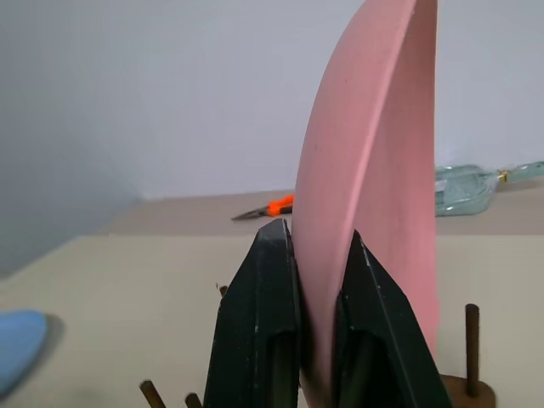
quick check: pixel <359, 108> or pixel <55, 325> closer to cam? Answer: pixel <359, 108>
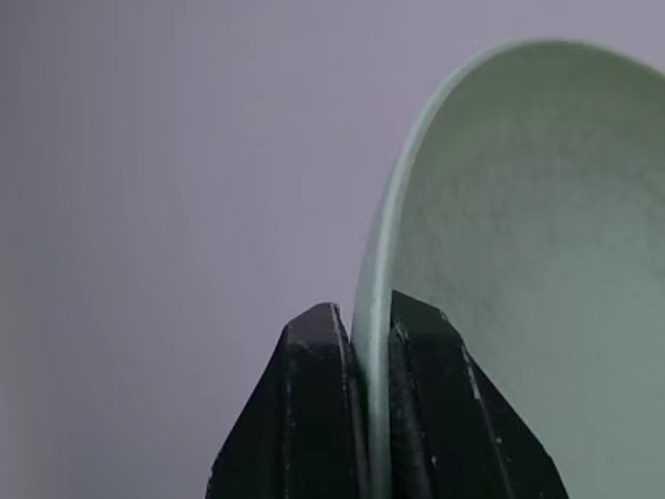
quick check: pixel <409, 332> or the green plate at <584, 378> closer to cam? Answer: pixel <409, 332>
